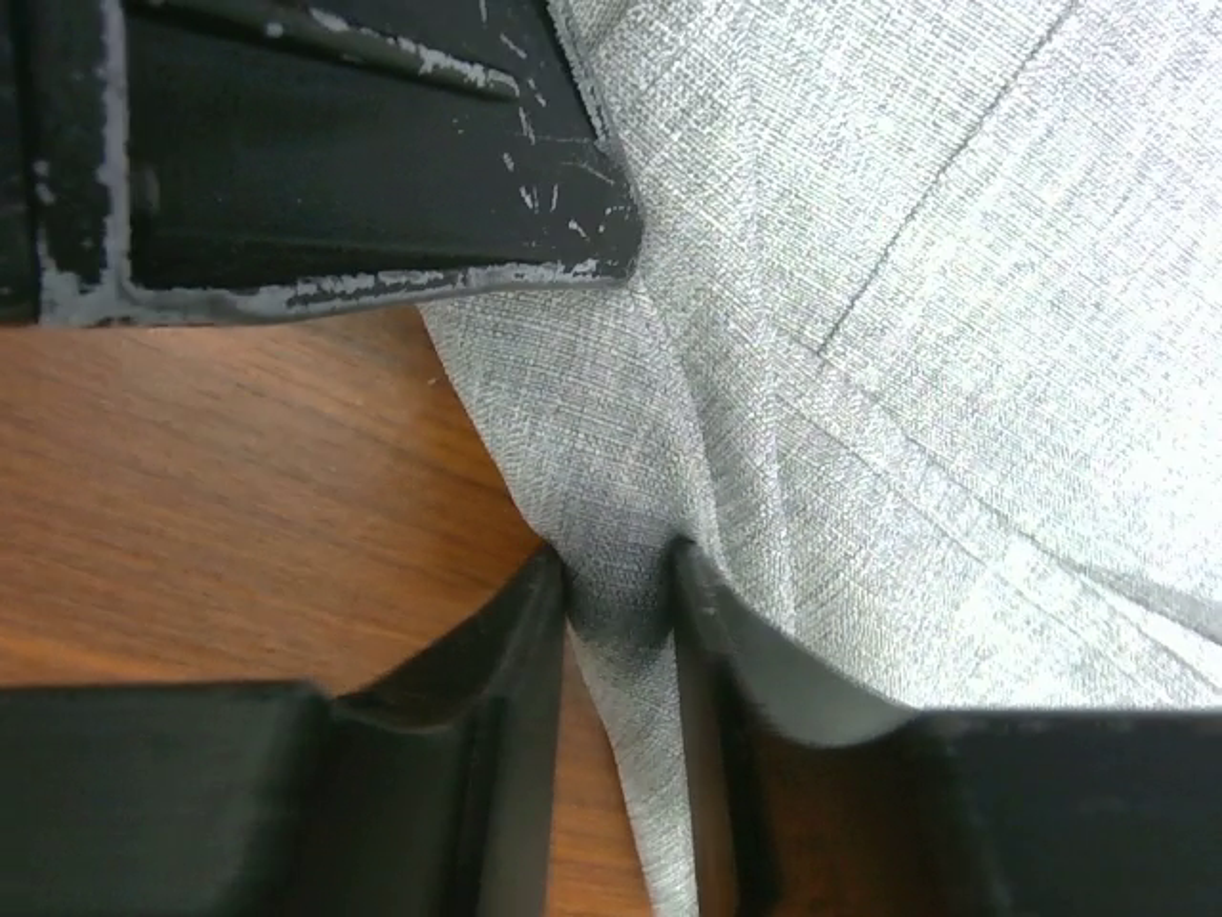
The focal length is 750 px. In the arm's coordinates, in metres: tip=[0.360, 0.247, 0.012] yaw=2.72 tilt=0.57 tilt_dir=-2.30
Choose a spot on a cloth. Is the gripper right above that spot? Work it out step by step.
Cloth: pixel (902, 367)
Spot straight below the gripper: (619, 560)
Offset right in the image ≈ 0.054 m
Offset up in the image ≈ 0.038 m
Image right, in the arm's axes = (cos(yaw), sin(yaw)) = (cos(2.72), sin(2.72)) = (-0.912, 0.409)
Image up, in the arm's axes = (-sin(yaw), cos(yaw)) = (-0.409, -0.912)
Move = offset right × image right + offset up × image up = 0.054 × (-0.912, 0.409) + 0.038 × (-0.409, -0.912) = (-0.065, -0.013) m
Goal = tip + move = (0.360, 0.247) + (-0.065, -0.013) = (0.295, 0.234) m
Distance to move = √((-0.065)² + (-0.013)²) = 0.066 m
Lined up (within 0.02 m)? 0.066 ≥ 0.02, so no
